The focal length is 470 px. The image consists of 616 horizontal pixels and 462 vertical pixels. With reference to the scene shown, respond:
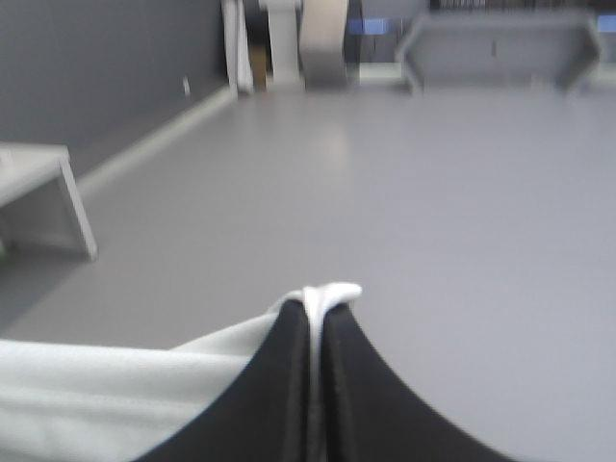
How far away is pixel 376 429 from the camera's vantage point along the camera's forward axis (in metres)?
0.068

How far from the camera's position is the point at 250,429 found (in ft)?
0.219

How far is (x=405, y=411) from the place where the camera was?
0.239 feet

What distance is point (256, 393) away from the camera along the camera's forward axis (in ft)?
0.256

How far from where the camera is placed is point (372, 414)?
7.3cm

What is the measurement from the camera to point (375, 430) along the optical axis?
0.222 ft

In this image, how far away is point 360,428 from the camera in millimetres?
67

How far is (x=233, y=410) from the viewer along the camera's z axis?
2.86 inches

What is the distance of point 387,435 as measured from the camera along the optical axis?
2.57 inches
